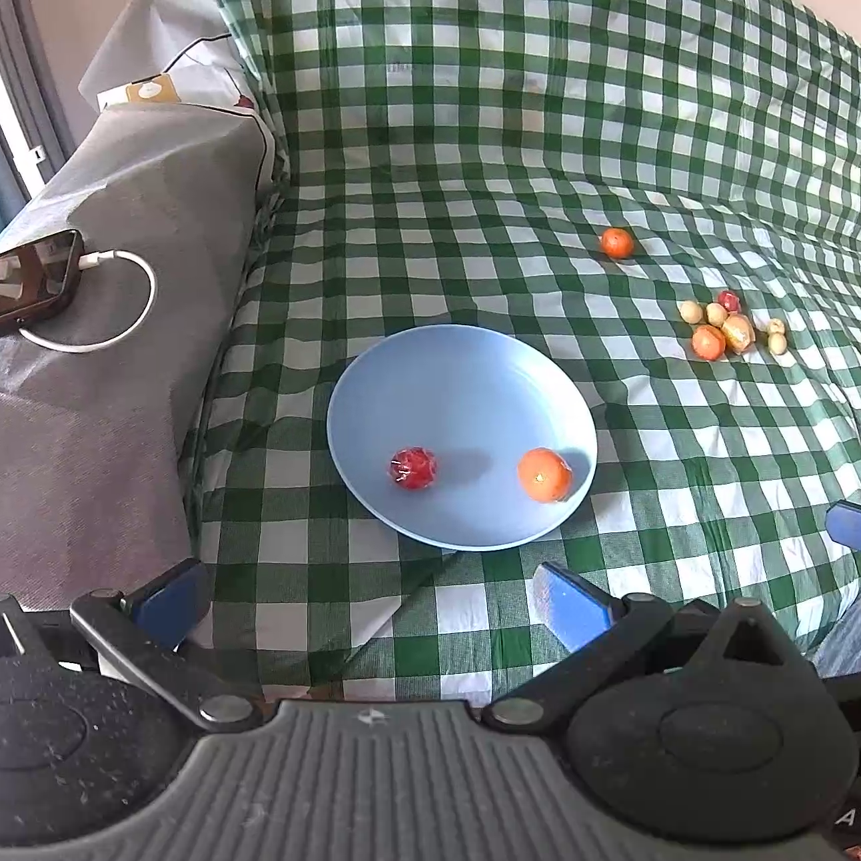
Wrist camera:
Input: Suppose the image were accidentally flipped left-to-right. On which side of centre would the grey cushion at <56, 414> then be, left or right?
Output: right
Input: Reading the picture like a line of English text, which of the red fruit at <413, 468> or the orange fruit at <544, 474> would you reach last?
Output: the orange fruit
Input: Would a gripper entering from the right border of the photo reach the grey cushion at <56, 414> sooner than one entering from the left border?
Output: no
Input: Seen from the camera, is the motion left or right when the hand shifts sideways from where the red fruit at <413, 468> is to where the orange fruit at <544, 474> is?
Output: right
